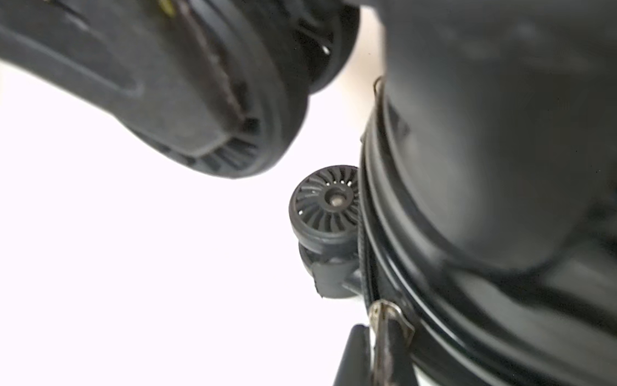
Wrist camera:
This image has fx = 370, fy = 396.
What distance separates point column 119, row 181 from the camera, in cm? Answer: 29.5 centimetres.
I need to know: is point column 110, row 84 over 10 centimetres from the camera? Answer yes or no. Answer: No.
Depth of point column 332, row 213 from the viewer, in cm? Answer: 18.0 centimetres.
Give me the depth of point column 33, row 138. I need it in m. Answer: 0.336 metres.
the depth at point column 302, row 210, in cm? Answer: 18.4 centimetres.
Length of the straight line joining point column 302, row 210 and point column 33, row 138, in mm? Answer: 273 millimetres.
